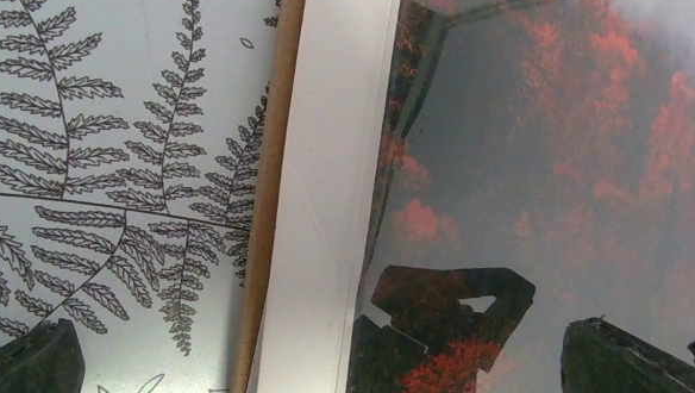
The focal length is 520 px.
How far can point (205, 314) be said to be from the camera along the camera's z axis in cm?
11.2

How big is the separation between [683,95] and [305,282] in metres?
0.172

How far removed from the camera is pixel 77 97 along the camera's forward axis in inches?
3.58

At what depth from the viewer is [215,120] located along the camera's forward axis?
107mm

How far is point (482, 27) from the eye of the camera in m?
0.141

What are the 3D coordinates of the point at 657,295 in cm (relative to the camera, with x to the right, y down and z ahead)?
(12.1, 3.9, 21.3)

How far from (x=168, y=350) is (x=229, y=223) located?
3.0 centimetres

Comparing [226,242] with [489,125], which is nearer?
[226,242]

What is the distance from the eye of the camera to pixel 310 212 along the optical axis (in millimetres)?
119

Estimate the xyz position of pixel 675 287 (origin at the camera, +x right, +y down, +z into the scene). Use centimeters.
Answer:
(13.2, 3.6, 22.1)

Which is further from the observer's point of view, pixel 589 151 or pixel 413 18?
pixel 589 151

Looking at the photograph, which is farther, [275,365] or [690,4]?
[690,4]

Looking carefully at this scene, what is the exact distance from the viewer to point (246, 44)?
0.108 m

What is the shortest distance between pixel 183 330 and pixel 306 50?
67 millimetres

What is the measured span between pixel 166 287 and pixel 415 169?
6.7cm

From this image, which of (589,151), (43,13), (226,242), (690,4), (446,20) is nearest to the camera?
(43,13)

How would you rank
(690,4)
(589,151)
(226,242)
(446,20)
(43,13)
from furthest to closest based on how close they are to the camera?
1. (690,4)
2. (589,151)
3. (446,20)
4. (226,242)
5. (43,13)

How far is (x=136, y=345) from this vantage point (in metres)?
0.104

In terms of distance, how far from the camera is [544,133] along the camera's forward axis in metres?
0.161

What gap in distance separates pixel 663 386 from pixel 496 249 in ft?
0.281

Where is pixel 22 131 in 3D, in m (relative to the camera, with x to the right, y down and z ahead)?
(-0.058, -0.011, 0.087)

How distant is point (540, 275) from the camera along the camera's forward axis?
0.171 meters

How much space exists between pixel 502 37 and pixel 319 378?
0.103 meters
